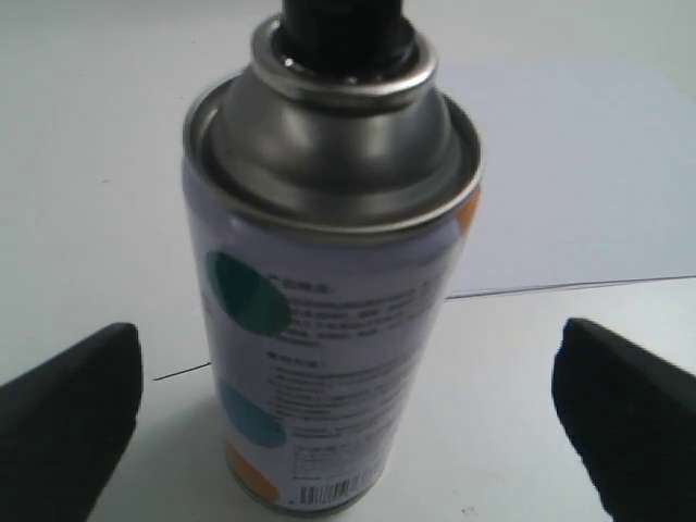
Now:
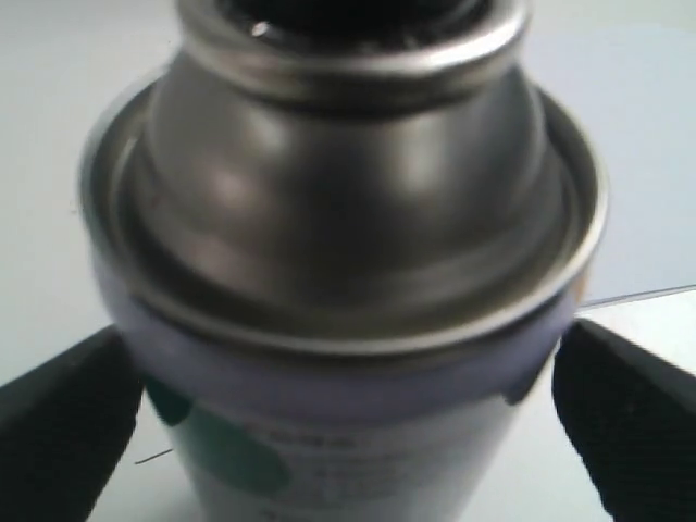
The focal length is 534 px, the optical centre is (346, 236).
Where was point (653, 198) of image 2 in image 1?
[598, 208]
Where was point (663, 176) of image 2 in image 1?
[611, 191]
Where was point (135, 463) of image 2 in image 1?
[155, 380]
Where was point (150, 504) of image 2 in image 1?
[165, 410]
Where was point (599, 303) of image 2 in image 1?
[541, 289]
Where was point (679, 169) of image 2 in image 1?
[625, 186]
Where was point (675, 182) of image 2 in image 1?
[620, 196]
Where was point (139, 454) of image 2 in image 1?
[158, 373]
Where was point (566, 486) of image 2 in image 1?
[494, 422]
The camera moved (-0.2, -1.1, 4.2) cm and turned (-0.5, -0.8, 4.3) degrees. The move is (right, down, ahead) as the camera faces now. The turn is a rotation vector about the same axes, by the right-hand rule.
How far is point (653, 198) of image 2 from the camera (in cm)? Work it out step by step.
Match in image 1: (598, 208)
Lens distortion: small
Corrected for the turn = (598, 208) rotated by (0.5, 0.8, -4.3) degrees = (604, 184)
Disparity in x = 604 − 653 = -49 px
Pixels from centre = 604 − 346 = 258 px
Depth = (focal length × move right − pixels from centre × move ahead) / disparity = (534 × (-0.2) − 258 × 4.2) / (-49) = (-106.8 − 1083.6) / (-49) = -1190.4 / (-49) = 24.3 cm
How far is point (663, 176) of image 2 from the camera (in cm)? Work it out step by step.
Match in image 1: (611, 191)
Lens distortion: small
Corrected for the turn = (611, 191) rotated by (0.5, 0.8, -4.3) degrees = (616, 166)
Disparity in x = 616 − 663 = -47 px
Pixels from centre = 616 − 346 = 270 px
Depth = (focal length × move right − pixels from centre × move ahead) / disparity = (534 × (-0.2) − 270 × 4.2) / (-47) = (-106.8 − 1134) / (-47) = -1240.8 / (-47) = 26.4 cm
